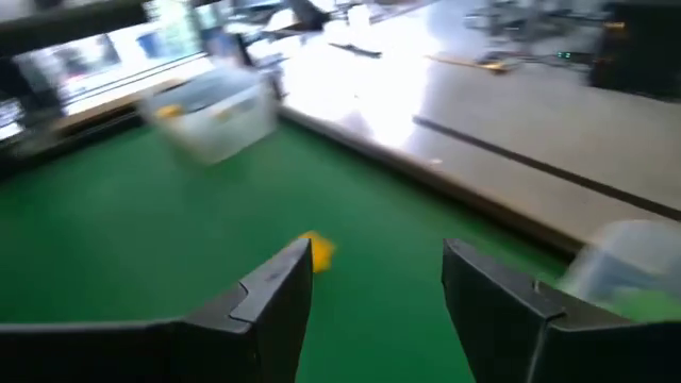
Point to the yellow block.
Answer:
(317,248)

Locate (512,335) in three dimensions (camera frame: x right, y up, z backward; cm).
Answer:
(3.2, -2.8, -6.7)

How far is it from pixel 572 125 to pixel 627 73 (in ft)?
1.884

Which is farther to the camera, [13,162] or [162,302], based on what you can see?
[13,162]

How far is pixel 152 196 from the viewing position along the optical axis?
1.447 feet

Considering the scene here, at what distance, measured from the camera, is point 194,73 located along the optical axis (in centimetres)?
57.4

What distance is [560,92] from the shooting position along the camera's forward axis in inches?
87.33

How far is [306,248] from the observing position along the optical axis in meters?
0.096

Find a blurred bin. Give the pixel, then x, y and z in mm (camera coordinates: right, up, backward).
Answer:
(230, 134), at (-167, 81, -487)

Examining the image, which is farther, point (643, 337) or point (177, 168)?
point (177, 168)

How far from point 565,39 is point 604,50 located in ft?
2.269

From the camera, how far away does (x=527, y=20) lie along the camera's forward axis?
275.0cm

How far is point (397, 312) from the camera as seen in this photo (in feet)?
0.952

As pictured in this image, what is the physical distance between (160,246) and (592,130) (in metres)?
2.164

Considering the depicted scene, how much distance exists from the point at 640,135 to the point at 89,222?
231.9 centimetres

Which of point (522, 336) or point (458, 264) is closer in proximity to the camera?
point (522, 336)

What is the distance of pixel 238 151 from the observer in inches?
19.87

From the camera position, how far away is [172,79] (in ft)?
1.828

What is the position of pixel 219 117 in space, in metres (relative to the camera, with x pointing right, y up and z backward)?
(-0.174, 0.100, -0.464)
